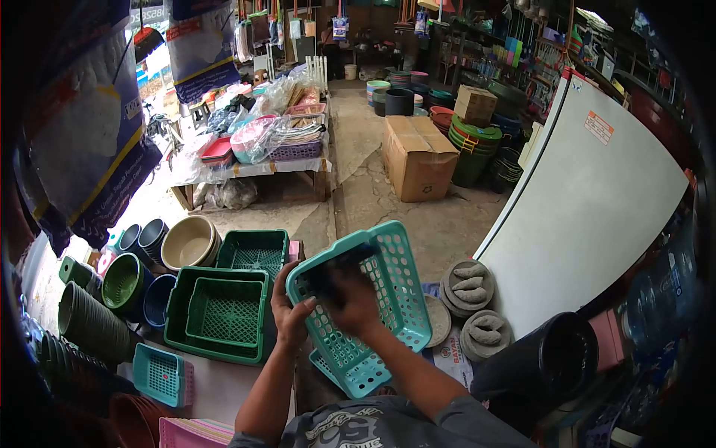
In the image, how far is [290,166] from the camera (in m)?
1.618

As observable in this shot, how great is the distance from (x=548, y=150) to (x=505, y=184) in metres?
1.670

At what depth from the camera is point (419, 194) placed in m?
1.896

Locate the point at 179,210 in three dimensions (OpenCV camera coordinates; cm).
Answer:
(-189.5, -17.5, 187.2)

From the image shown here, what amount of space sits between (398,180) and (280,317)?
67.34 inches

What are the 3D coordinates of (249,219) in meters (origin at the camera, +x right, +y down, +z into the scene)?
(-0.924, -0.060, 1.768)

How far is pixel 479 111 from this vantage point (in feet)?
5.269

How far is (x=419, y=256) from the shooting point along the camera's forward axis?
1.647 meters

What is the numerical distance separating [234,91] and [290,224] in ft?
6.407

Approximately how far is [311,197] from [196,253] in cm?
118.3

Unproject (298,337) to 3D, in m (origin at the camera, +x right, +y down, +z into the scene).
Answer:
(-0.090, 0.162, 0.302)

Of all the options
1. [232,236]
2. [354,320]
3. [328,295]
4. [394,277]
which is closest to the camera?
[354,320]

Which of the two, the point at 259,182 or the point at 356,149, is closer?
the point at 259,182

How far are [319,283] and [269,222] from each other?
1.564 metres

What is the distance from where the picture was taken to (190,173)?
151.2 cm

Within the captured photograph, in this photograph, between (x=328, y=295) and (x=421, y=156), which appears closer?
(x=328, y=295)

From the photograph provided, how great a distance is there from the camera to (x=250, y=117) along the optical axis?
6.004 feet

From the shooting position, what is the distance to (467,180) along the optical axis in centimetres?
202.2

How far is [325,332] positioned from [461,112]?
6.657 ft

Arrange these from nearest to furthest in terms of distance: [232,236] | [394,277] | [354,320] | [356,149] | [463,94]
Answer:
[354,320], [394,277], [232,236], [463,94], [356,149]

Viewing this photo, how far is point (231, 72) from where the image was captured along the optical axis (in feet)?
1.136

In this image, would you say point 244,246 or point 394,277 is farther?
point 244,246

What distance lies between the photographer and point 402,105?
2.046 meters
